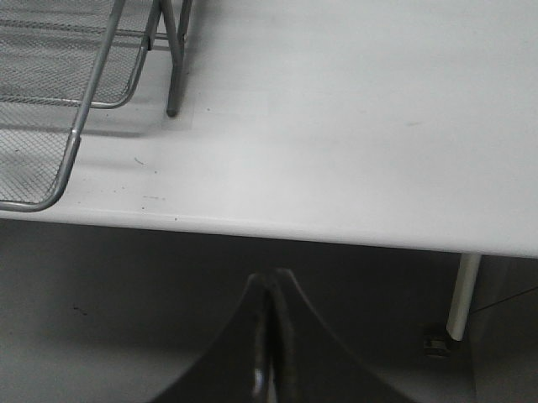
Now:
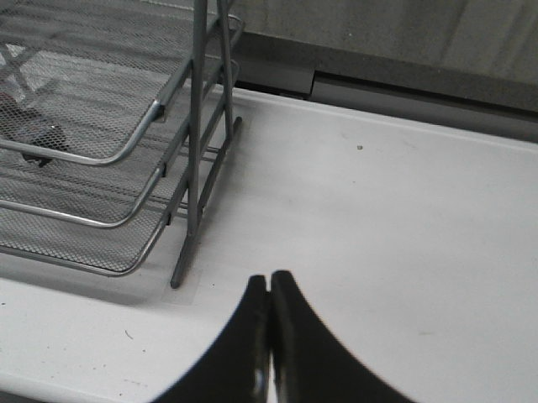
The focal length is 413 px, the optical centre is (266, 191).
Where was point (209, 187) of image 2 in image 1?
[186, 13]
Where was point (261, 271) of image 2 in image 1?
[255, 91]
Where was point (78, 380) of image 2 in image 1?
[103, 202]
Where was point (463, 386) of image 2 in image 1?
[448, 163]
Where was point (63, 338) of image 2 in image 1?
[80, 171]
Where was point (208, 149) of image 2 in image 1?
out of view
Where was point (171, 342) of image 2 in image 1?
[179, 163]
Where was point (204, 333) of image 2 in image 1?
[207, 152]
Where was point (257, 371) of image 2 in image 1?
on the gripper
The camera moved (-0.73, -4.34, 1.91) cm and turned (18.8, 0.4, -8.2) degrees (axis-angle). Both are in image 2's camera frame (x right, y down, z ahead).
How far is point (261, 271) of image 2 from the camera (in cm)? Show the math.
Match in image 1: (255, 91)
Lens distortion: small
Corrected for the turn = (255, 91) rotated by (-18.8, -0.4, 8.2) degrees = (257, 227)
Disparity in y = 227 − 271 = -44 px
Pixels from centre = 227 − 191 = 36 px
Depth = (focal length × move down − pixels from centre × move ahead) ÷ disparity = (413 × (-4.34) − 36 × 1.91) ÷ (-44) = (-1792.42 − 68.76) ÷ (-44) = -1861.18 ÷ (-44) = 42.3 cm
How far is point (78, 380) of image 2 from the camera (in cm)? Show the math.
Match in image 1: (103, 202)
Lens distortion: small
Corrected for the turn = (103, 202) rotated by (-18.8, -0.4, 8.2) degrees = (80, 318)
Disparity in y = 318 − 380 = -62 px
Pixels from centre = 318 − 191 = 127 px
Depth = (focal length × move down − pixels from centre × move ahead) ÷ disparity = (413 × (-4.34) − 127 × 1.91) ÷ (-62) = (-1792.42 − 242.57) ÷ (-62) = -2034.99 ÷ (-62) = 32.8 cm
